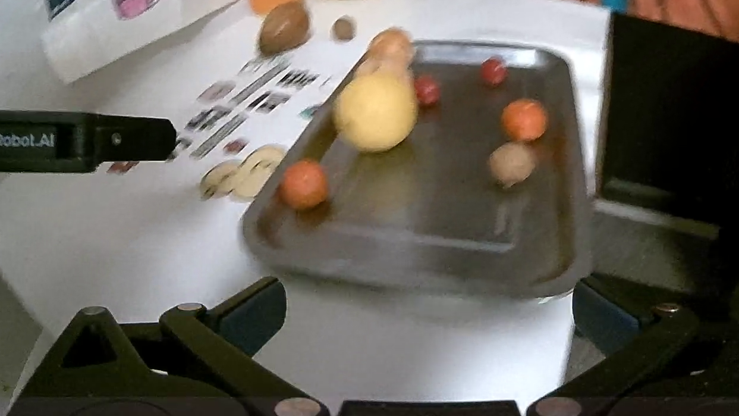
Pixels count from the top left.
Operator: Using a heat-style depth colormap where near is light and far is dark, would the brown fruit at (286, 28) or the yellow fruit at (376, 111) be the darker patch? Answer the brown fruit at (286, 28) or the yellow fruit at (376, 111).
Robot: The brown fruit
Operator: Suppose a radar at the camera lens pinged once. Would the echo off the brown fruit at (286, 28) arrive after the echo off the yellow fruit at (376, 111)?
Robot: Yes
